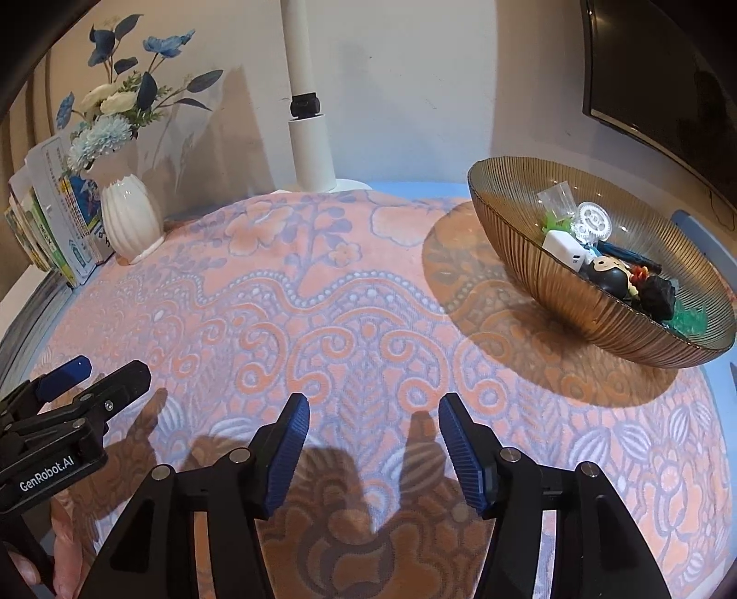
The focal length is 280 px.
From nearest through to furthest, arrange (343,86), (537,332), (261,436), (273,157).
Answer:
(261,436)
(537,332)
(343,86)
(273,157)

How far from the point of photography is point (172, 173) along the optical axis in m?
0.37

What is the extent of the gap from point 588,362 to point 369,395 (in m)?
0.14

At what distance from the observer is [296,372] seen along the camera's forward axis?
0.526 feet

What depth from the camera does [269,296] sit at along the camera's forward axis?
210mm

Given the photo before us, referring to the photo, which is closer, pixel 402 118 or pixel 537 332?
pixel 537 332

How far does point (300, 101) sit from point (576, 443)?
39.0 centimetres

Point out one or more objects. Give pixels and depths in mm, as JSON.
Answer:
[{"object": "toys", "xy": [608, 272], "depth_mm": 156}]

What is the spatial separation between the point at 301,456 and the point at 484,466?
90mm

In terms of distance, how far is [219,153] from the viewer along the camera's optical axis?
0.35 metres

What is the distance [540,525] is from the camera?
0.148ft

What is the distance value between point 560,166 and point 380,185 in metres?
0.25

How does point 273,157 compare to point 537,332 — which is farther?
point 273,157

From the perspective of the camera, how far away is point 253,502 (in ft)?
0.20

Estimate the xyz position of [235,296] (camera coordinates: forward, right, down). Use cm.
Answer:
(21.3, -11.1, -2.4)

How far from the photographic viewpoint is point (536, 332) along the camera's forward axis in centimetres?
16.6

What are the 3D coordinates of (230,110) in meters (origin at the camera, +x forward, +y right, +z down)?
(0.300, -0.216, -0.329)

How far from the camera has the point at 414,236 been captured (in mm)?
251
